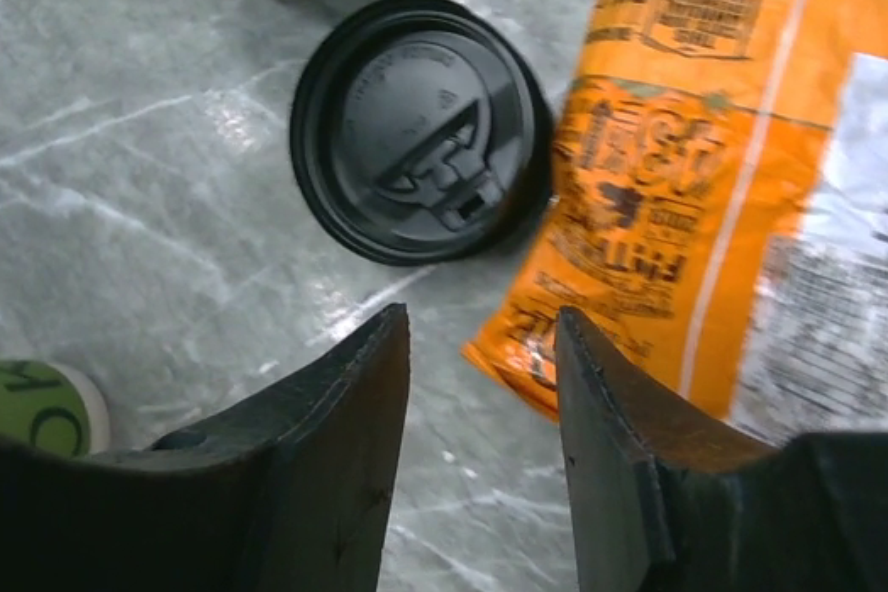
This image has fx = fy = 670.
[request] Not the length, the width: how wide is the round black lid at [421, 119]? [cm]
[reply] about 9.3cm
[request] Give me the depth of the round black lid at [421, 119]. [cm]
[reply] about 24.2cm
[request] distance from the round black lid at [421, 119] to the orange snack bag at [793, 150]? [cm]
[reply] about 12.7cm
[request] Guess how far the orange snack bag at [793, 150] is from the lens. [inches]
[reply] about 8.2in
